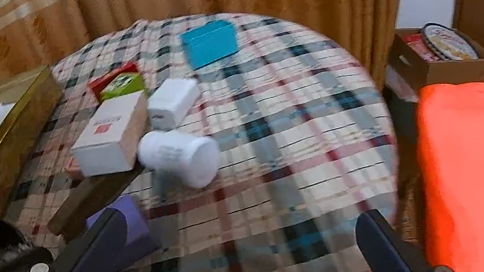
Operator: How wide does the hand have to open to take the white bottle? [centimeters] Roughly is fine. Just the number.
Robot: 3
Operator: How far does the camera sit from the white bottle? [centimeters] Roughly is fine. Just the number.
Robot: 17
